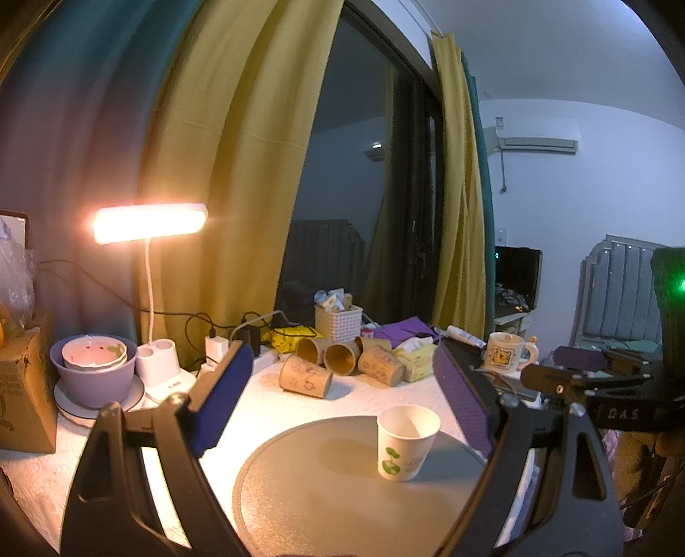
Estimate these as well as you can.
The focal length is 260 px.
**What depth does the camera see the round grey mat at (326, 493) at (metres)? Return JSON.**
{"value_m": 0.216}

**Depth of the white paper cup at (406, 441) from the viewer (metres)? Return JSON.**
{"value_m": 0.221}

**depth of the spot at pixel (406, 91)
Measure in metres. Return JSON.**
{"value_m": 1.222}

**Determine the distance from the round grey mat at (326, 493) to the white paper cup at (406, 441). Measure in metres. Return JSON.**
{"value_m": 0.110}

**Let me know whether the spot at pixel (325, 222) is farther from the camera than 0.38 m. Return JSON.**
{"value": true}

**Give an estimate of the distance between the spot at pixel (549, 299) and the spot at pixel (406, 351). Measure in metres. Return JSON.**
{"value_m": 1.957}

